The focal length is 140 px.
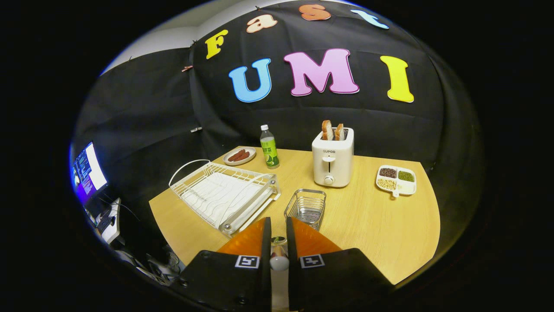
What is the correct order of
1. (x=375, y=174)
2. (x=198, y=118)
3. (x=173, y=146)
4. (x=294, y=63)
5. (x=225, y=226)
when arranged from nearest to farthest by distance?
1. (x=225, y=226)
2. (x=375, y=174)
3. (x=294, y=63)
4. (x=173, y=146)
5. (x=198, y=118)

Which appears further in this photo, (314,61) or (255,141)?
(255,141)

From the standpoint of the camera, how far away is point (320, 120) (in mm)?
690

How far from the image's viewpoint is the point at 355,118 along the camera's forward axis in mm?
604

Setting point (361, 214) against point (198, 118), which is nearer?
point (361, 214)

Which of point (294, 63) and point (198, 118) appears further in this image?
point (198, 118)

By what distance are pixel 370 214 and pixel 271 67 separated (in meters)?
0.879

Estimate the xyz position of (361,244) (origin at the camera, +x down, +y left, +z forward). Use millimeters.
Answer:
(216, -185, 232)

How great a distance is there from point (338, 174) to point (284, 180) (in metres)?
0.215

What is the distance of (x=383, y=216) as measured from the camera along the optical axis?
0.282m

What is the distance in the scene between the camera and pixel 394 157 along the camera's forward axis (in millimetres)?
596

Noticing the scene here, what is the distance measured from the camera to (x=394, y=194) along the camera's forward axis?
0.319 metres

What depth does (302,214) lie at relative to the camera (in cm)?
35.2

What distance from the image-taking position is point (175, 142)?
88.7cm

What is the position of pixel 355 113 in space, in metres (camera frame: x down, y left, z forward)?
(-0.271, -0.368, 0.591)

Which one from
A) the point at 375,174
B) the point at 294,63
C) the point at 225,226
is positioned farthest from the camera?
the point at 294,63

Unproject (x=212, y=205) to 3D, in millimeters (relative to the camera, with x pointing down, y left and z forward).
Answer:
(175, 242, 438)

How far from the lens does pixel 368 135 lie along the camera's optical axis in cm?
61.8

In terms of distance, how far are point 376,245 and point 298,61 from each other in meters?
0.891

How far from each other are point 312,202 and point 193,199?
1.529ft

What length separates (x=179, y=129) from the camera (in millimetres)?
902

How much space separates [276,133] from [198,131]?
72.0 centimetres

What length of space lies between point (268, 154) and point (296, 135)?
281 millimetres
